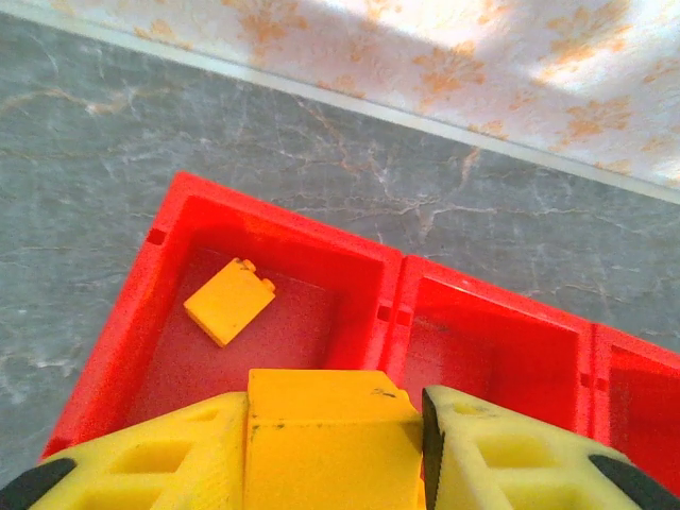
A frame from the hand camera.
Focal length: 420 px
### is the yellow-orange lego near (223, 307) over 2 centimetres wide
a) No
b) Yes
b)

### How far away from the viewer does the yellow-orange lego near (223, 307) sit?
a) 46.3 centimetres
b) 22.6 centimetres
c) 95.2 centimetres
b)

